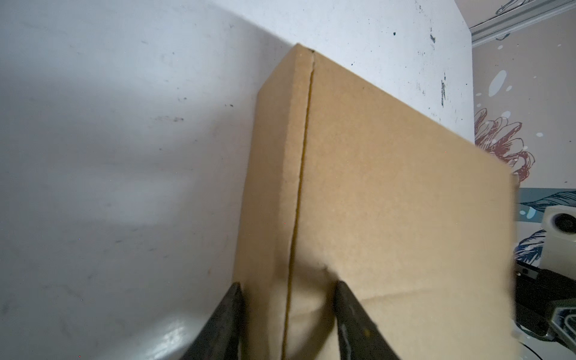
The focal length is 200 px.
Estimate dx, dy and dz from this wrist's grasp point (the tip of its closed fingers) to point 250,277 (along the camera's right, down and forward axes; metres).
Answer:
(-0.016, -0.005, 0.002)

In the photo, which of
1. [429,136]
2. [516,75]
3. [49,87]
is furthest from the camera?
[516,75]

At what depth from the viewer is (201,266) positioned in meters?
0.107

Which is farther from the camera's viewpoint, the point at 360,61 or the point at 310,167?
the point at 360,61

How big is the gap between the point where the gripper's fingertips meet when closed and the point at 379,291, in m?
0.053

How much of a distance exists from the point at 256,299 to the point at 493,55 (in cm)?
87.1

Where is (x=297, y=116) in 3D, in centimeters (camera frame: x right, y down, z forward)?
(0.5, -2.5, 9.1)

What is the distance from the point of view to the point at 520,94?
54.4cm

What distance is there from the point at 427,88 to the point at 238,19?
33.9 cm

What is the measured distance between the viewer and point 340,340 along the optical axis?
84 millimetres

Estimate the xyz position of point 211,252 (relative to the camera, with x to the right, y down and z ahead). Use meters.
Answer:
(-0.041, 0.039, 0.110)

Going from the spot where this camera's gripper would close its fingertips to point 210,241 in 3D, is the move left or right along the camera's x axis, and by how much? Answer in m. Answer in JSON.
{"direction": "left", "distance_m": 0.040}

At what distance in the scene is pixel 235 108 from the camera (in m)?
0.119

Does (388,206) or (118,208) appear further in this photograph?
(388,206)

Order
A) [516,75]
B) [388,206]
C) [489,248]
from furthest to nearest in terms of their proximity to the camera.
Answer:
1. [516,75]
2. [489,248]
3. [388,206]

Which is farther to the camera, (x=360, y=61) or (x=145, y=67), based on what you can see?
(x=360, y=61)

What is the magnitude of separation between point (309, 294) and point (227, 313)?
3.4cm

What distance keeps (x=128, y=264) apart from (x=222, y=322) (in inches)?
1.99

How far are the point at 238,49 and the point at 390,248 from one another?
140 millimetres

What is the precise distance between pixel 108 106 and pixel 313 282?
111 millimetres

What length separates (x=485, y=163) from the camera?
19.4cm

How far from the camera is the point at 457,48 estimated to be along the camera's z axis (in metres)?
0.462

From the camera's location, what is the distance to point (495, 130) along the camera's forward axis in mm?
582

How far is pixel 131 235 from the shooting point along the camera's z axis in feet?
0.290

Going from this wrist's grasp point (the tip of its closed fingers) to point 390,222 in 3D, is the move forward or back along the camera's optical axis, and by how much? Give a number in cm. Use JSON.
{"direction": "forward", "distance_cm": 2.2}

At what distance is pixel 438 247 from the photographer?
14.0 centimetres

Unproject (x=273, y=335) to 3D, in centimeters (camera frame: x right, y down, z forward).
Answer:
(-0.5, 5.8, 7.8)
